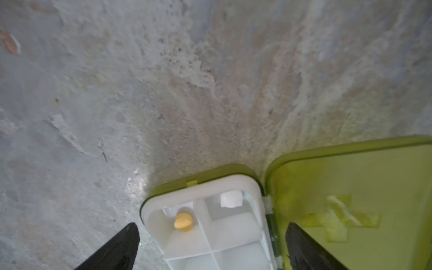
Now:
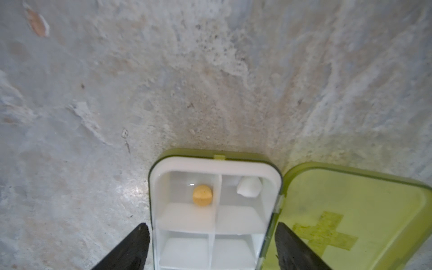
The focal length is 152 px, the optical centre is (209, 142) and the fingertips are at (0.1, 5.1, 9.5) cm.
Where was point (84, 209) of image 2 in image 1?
[70, 212]
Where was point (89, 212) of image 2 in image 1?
[75, 215]
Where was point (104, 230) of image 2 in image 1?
[90, 232]
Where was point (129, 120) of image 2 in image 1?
[103, 131]
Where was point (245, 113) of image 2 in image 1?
[215, 124]
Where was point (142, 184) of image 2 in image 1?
[121, 191]
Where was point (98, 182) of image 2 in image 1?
[80, 188]
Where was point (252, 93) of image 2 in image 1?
[221, 104]
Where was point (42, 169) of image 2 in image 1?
[28, 176]
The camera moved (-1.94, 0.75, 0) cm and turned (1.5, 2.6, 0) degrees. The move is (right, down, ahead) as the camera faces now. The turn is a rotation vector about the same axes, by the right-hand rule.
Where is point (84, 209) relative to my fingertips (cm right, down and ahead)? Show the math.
Same point in image 1: (70, 212)
Lens distortion: small
Corrected for the turn = (70, 212) rotated by (-1.5, -2.6, 0) degrees = (55, 220)
Parallax in x = 55 - 84 = -29 px
Pixels from centre = 55 - 209 = -154 px
Depth = (focal length · move right - pixels from centre · move ahead) / parallax = (152 · (-1.94) - (-154) · 0) / (-29) = (-294.88 - 0) / (-29) = -294.88 / (-29) = 10.2 cm
Right of the camera ≈ -8.4 cm
Down from the camera ≈ 4.1 cm
Offset = (right, down, depth) - fingertips = (-8.4, 4.1, 10.2) - (0.1, 5.1, 9.5) = (-8.5, -1.0, 0.7) cm
If I closed now, would that point be between the fingertips? no
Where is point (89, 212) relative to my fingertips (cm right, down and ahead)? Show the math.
Same point in image 1: (75, 215)
Lens distortion: small
Corrected for the turn = (75, 215) rotated by (-1.5, -2.6, 0) degrees = (60, 223)
Parallax in x = 60 - 89 = -29 px
Pixels from centre = 60 - 209 = -149 px
Depth = (focal length · move right - pixels from centre · move ahead) / parallax = (152 · (-1.94) - (-149) · 0) / (-29) = (-294.88 - 0) / (-29) = -294.88 / (-29) = 10.2 cm
Right of the camera ≈ -8.1 cm
Down from the camera ≈ 4.3 cm
Offset = (right, down, depth) - fingertips = (-8.1, 4.3, 10.2) - (0.1, 5.1, 9.5) = (-8.2, -0.8, 0.7) cm
If I closed now, would that point be between the fingertips? no
